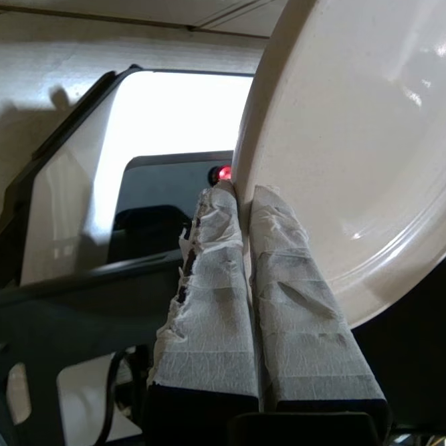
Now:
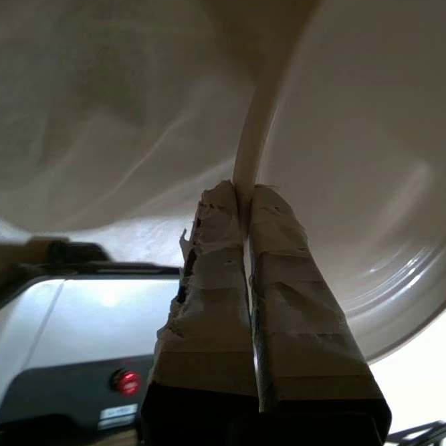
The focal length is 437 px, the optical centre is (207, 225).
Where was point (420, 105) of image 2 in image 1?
out of view
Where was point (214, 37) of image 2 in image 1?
out of view
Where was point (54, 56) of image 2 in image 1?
out of view
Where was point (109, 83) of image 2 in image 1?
out of view
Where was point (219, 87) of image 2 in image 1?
out of view
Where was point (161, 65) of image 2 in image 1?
out of view
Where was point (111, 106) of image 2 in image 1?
out of view
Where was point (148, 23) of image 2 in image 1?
out of view
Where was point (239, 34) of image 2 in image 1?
out of view
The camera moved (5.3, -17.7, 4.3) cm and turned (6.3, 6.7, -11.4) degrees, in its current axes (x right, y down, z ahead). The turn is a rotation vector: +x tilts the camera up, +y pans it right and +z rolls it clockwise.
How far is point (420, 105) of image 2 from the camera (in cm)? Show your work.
Match in image 1: out of view, so can't triangulate
Depth by eye ~ 17.9 cm
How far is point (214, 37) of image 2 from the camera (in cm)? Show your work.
Match in image 1: out of view, so can't triangulate
Depth by eye ~ 19.7 cm
